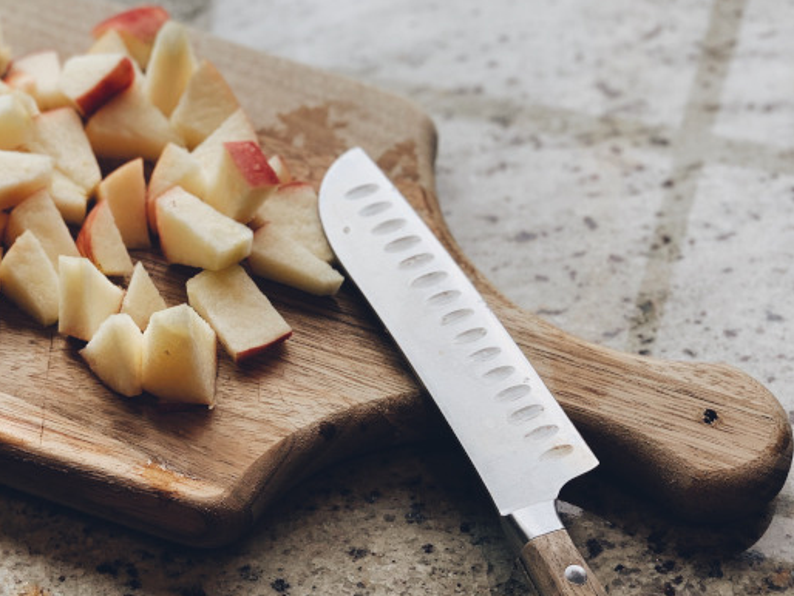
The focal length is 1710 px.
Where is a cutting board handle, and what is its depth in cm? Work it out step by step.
Pixel: (655, 411)
Edge pixels: (402, 186), (773, 494)
Size in pixels = √((773 - 402)² + (494 - 186)²) = 482 px
True size ≈ 14.9 cm
Depth = focal length × true size / size in pixels = 1710 × 14.9 / 482 = 52.9 cm
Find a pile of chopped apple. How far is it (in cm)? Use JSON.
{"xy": [14, 179], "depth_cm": 56.1}
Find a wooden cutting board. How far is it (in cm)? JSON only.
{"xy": [33, 375], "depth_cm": 54.1}
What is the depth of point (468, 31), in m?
0.70
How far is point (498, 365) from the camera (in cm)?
52.7
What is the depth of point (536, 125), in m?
0.66
